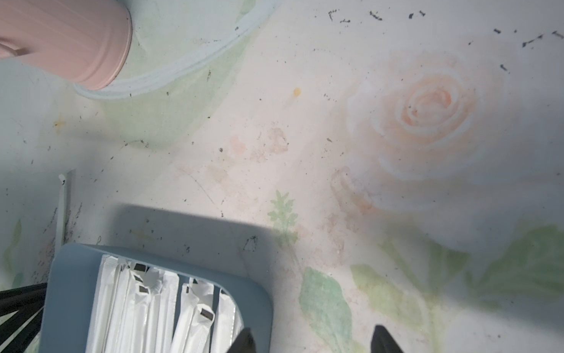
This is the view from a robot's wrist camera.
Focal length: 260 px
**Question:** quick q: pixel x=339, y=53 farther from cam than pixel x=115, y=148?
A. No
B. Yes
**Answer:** A

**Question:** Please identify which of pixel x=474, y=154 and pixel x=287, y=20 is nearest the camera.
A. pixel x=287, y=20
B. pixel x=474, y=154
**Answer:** B

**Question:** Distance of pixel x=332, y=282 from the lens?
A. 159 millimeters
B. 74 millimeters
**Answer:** A

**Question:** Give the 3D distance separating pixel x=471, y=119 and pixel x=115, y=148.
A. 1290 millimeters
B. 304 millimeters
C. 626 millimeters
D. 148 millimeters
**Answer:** B

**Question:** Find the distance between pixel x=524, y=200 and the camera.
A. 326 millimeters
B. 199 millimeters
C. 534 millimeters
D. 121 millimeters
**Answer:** D

